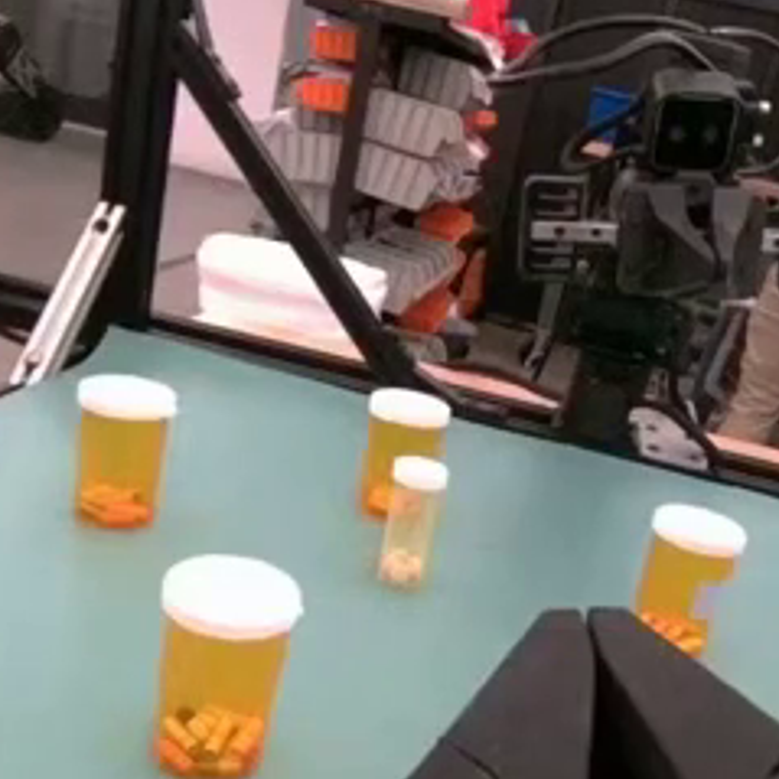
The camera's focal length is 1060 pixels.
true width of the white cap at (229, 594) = 0.043 metres.
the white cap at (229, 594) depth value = 0.346 metres.
